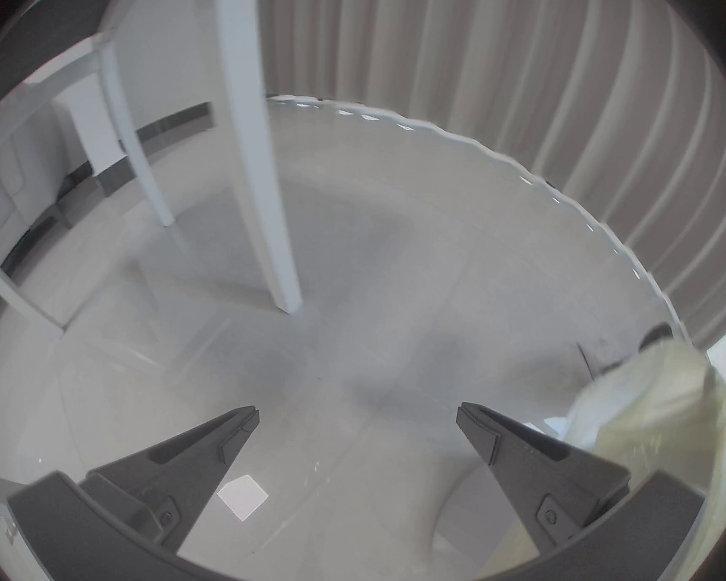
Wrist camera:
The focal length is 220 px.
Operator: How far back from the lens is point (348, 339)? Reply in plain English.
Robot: Its depth is about 269 millimeters.
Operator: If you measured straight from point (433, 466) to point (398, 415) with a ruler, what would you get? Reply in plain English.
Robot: Straight line: 72 millimeters.
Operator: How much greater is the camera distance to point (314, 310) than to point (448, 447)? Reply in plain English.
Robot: It's 83 millimeters farther away.
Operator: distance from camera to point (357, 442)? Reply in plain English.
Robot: Somewhere near 200 millimeters.
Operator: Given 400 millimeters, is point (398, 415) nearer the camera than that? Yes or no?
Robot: Yes
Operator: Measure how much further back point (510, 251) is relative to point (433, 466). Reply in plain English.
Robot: Close to 236 millimeters.
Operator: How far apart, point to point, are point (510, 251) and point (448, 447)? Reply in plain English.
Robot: Estimated: 411 millimeters.
